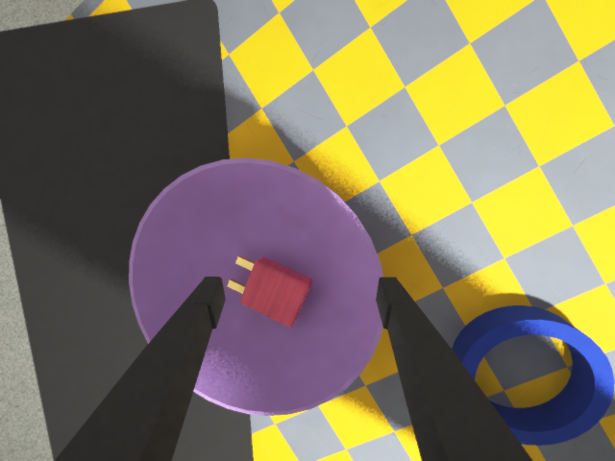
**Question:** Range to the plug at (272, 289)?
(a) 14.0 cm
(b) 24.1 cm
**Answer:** b

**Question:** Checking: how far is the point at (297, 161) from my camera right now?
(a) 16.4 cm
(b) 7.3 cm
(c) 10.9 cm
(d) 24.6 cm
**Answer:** d

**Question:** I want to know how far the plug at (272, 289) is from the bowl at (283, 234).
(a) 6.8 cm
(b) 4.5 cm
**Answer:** b

